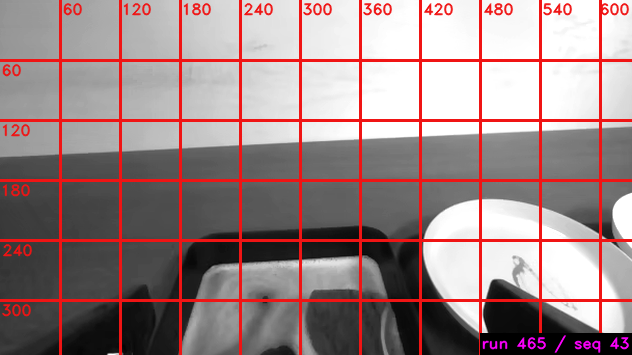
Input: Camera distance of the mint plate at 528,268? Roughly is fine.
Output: 0.32 metres
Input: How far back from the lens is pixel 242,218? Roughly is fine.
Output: 0.43 metres
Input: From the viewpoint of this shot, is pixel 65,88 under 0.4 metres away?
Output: no
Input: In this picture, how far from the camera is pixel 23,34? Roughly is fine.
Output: 0.53 metres
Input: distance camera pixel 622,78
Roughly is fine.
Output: 0.63 metres
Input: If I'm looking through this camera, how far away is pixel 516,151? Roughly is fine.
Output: 0.59 metres
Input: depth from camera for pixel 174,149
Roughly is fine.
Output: 0.63 metres
